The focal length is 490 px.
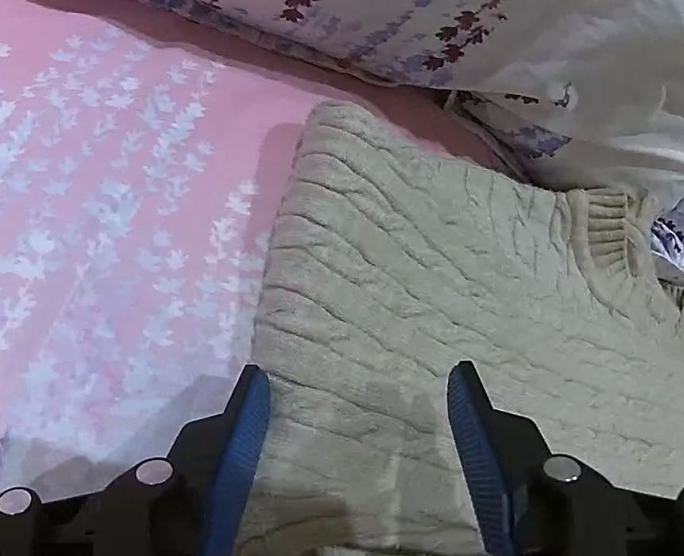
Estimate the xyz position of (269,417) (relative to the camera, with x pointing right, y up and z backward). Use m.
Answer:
(-0.018, -0.035, -0.120)

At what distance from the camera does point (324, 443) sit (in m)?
0.124

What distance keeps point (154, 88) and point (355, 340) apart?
4.42 inches

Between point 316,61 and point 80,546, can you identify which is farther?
point 316,61

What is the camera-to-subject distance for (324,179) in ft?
0.504

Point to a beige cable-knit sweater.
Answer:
[442,293]

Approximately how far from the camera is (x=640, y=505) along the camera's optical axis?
6.9cm

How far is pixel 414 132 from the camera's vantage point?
0.216 metres

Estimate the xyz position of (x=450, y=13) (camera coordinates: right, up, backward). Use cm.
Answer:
(4.1, 10.0, -16.4)

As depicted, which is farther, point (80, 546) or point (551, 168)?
point (551, 168)

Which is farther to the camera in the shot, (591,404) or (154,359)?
(591,404)

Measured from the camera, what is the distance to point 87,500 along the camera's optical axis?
0.074 metres

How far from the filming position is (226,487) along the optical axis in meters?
0.081

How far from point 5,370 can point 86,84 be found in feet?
0.329

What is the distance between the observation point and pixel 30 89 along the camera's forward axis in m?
0.132

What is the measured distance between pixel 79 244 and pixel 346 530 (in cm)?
10.5

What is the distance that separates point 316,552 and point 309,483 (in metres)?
0.021

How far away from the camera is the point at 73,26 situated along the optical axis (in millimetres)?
150
